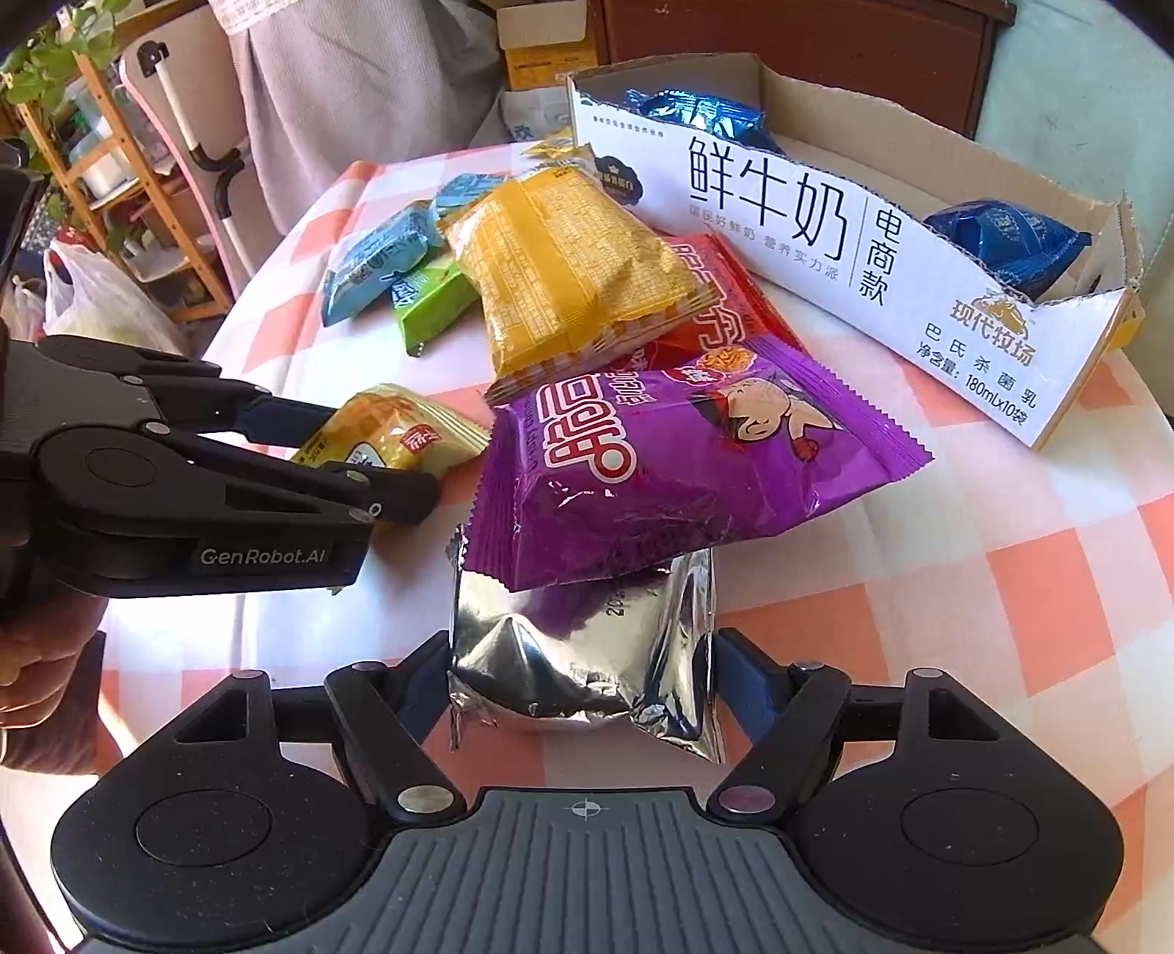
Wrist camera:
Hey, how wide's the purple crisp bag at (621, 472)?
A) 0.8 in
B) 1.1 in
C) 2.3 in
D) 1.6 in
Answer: D)
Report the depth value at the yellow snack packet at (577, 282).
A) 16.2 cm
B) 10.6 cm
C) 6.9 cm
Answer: A)
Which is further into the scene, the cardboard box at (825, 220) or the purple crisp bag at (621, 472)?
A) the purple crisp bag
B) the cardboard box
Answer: B)
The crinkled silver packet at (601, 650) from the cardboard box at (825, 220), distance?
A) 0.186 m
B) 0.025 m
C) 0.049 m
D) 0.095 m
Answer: A)
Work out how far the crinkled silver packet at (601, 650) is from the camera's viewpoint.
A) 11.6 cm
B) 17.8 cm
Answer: A)
